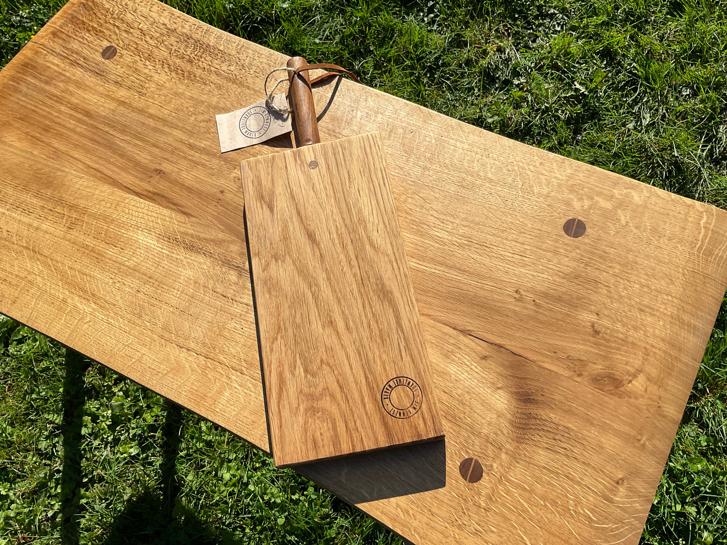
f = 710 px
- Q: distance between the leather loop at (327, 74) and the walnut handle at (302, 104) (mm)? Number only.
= 81
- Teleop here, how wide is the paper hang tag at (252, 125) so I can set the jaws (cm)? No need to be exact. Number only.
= 5
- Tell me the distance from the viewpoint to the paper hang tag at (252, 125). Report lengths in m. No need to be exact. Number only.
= 0.87
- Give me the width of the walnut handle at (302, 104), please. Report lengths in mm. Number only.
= 27
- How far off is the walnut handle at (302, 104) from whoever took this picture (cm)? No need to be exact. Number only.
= 83
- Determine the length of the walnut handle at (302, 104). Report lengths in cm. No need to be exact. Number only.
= 11
